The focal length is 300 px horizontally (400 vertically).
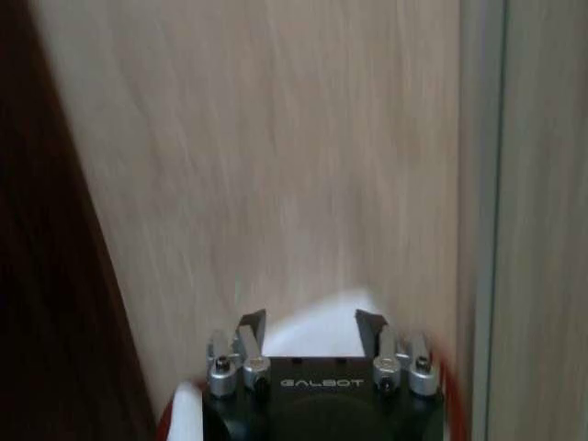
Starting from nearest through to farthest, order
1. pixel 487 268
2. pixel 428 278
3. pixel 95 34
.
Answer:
pixel 95 34 → pixel 487 268 → pixel 428 278

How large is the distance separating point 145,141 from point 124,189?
60 mm

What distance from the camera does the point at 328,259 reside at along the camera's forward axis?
0.450 meters

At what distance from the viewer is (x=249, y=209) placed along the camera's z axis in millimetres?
428

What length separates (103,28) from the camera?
1.211 feet

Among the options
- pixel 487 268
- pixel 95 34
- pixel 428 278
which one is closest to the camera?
pixel 95 34

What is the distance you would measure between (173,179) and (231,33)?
0.166 m

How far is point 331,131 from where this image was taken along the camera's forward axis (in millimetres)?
412

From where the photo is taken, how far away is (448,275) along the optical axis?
18.12 inches

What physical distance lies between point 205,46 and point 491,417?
0.591 meters

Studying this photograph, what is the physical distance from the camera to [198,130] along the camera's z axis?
0.402 meters

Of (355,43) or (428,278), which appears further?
(428,278)

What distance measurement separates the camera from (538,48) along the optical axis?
373 mm

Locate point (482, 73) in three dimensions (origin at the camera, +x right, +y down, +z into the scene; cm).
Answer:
(23.0, -13.8, 36.8)

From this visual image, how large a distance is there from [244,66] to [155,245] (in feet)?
0.754

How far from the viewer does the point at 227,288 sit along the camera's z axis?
451 mm

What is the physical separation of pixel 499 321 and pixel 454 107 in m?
0.239

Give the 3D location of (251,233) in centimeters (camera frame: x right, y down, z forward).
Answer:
(-6.8, 1.3, 43.6)

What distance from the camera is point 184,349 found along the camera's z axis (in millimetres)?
470

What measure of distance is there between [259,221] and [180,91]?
0.167 m

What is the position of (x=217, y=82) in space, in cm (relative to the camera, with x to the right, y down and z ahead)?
(-10.6, -13.8, 39.0)

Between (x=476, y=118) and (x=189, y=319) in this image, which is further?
(x=189, y=319)
